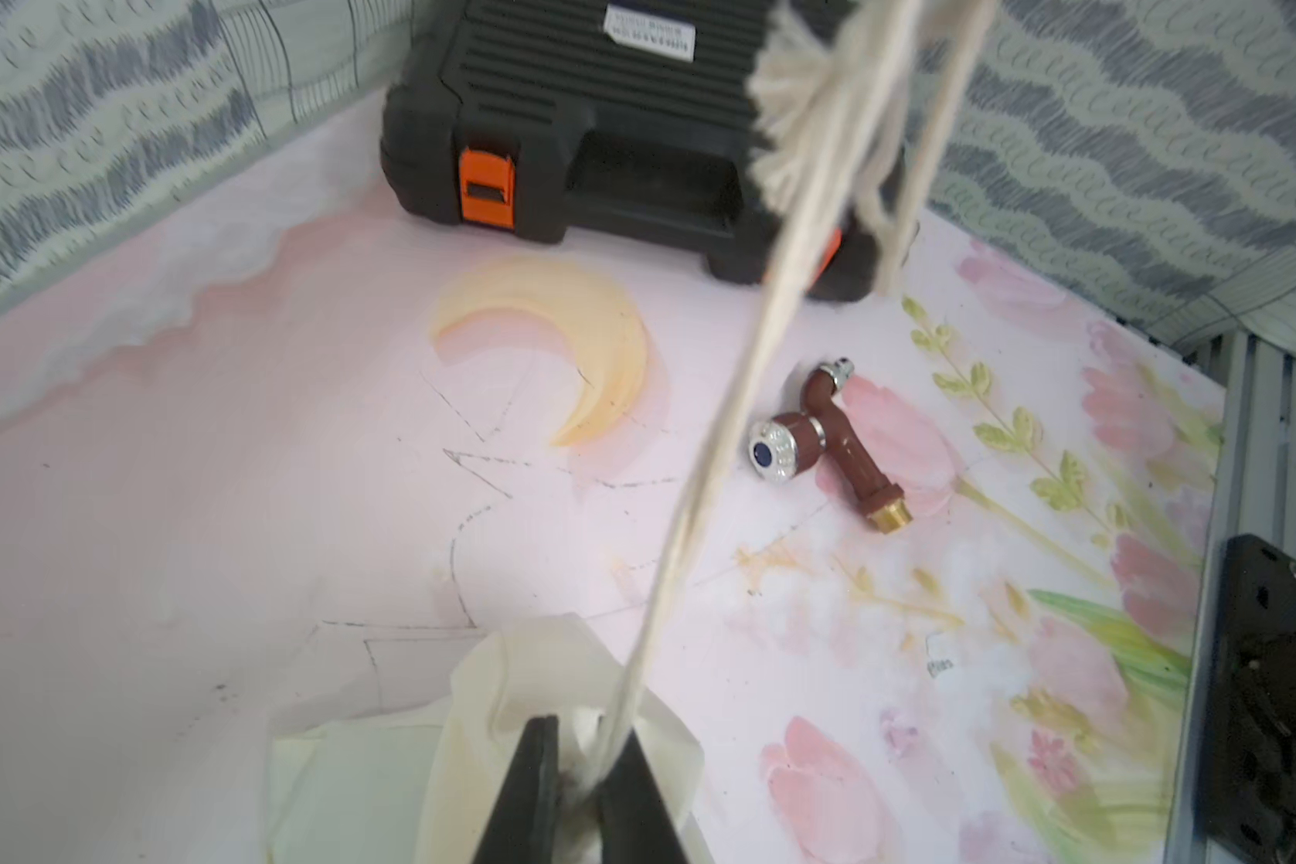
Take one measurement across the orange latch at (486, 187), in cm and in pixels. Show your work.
Actual size: about 4.5 cm
Opposite edges: (486, 152), (486, 223)
Size in pixels = 223 - 152 = 71 px
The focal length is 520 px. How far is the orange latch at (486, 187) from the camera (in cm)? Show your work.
Depth = focal length * actual size / size in pixels = 520 * 4.5 / 71 = 33.0 cm
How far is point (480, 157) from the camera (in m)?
0.34
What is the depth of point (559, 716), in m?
0.09
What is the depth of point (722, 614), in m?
0.30
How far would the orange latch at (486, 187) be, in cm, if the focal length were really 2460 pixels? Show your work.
Depth = focal length * actual size / size in pixels = 2460 * 4.5 / 71 = 155.9 cm
